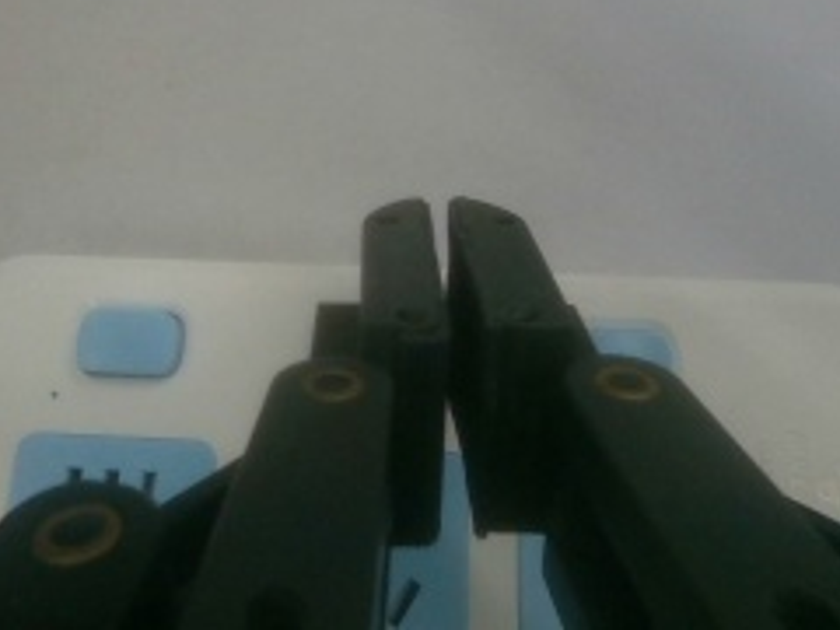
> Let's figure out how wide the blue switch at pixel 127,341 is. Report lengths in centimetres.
The blue switch at pixel 127,341: about 1.2 cm.
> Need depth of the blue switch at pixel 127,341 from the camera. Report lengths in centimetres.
About 13.2 cm from the camera.
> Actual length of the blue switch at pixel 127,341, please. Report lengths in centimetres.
1.8 cm, roughly.
